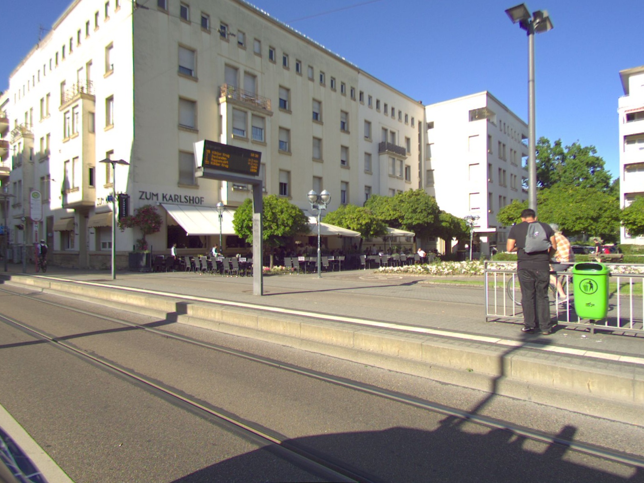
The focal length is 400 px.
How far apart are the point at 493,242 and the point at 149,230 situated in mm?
39752

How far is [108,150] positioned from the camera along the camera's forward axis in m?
24.9

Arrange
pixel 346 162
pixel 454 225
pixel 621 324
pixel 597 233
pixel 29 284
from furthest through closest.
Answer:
pixel 346 162
pixel 454 225
pixel 597 233
pixel 29 284
pixel 621 324

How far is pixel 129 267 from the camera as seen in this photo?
22.1 metres

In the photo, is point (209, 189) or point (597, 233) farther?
point (597, 233)

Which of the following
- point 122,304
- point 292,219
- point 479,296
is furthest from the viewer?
point 292,219

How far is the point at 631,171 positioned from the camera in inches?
1583

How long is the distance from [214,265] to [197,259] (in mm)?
1759

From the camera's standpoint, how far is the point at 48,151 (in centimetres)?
3328

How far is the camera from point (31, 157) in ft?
116

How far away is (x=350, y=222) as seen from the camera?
2771 centimetres

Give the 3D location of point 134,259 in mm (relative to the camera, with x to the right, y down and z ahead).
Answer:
(-10220, 935, 21821)

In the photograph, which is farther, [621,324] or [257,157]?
[257,157]

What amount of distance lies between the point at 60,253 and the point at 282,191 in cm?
1794

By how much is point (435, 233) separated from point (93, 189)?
29575mm

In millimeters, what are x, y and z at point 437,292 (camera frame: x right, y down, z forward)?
(3472, 1482, 12115)

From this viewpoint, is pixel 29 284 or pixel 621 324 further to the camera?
pixel 29 284

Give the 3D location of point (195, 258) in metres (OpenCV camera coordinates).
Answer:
(-7.50, 0.97, 23.80)

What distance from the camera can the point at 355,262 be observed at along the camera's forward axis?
26.0 metres

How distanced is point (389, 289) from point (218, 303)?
6196mm

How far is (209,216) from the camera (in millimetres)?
25234

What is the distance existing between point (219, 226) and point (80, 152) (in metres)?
10.5

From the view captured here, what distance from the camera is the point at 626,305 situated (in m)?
5.18
